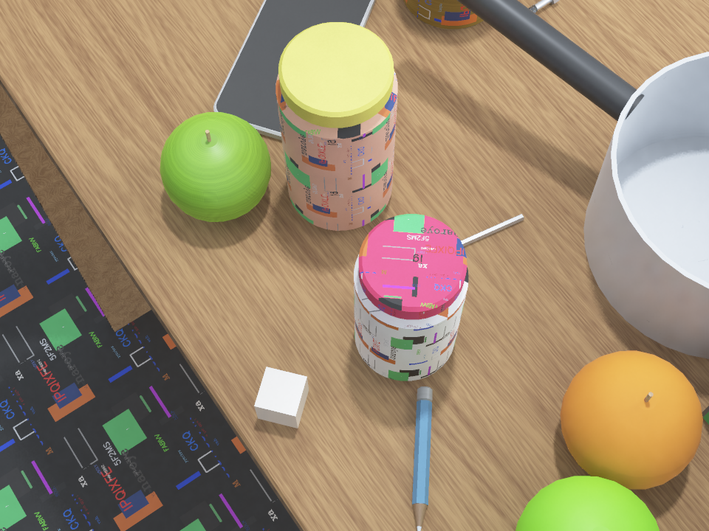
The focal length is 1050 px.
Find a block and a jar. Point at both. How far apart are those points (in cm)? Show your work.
Block: pixel (281, 397), depth ≈ 62.2 cm
Jar: pixel (337, 124), depth ≈ 57.9 cm
Difference across the image ≈ 16.0 cm
Depth difference = 62.2 - 57.9 = 4.3 cm
Straight-line distance = √(difference across the image² + depth difference²) = √(16.0² + 4.3²) = 16.6 cm
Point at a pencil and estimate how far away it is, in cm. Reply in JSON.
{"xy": [422, 453], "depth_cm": 62.4}
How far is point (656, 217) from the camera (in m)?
0.696
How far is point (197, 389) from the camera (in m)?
1.561
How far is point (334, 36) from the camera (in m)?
0.593
